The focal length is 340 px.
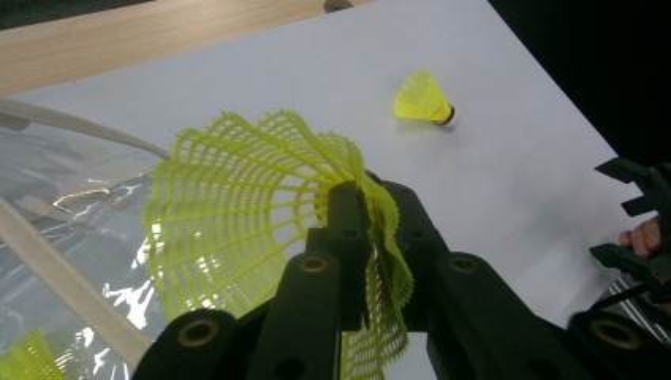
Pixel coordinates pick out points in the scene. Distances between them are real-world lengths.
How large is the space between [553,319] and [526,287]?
0.046m

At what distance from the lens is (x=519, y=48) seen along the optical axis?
0.549m

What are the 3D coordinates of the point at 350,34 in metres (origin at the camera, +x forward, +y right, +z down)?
(0.470, 0.020, -0.214)

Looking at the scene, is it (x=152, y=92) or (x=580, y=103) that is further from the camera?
(x=580, y=103)

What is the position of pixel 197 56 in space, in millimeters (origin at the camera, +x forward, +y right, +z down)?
(395, -160, -155)

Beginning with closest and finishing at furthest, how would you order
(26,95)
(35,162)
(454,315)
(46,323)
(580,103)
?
(454,315) → (46,323) → (35,162) → (26,95) → (580,103)

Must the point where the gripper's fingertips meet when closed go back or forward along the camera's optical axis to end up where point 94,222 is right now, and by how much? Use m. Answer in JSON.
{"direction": "forward", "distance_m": 0.191}

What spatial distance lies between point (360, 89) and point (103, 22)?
314 millimetres

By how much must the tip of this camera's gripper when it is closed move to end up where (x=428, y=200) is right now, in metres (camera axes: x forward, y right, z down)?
(0.293, 0.099, 0.005)

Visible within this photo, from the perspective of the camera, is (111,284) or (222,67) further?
(222,67)

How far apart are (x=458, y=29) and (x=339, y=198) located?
52.6 centimetres

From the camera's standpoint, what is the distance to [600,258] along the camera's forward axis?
31.6 centimetres

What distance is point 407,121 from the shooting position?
44.1 cm

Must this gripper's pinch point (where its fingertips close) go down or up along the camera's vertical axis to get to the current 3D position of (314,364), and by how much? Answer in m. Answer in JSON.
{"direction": "down", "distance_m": 0.018}

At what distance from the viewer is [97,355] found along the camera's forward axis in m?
0.272

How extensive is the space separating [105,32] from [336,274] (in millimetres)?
469

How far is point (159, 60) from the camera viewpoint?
380 millimetres

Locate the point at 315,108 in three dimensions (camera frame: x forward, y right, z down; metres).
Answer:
(0.412, -0.024, -0.098)

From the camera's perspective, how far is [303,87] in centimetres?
41.8

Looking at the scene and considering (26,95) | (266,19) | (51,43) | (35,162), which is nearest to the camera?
(35,162)

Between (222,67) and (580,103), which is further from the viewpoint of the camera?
(580,103)

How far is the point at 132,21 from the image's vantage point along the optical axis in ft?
1.350

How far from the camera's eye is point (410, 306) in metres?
0.079

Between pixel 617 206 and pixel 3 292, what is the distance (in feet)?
2.285

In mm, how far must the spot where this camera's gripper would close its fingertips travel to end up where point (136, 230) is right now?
278

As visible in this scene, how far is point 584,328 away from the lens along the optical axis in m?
0.057

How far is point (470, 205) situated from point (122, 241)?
375mm
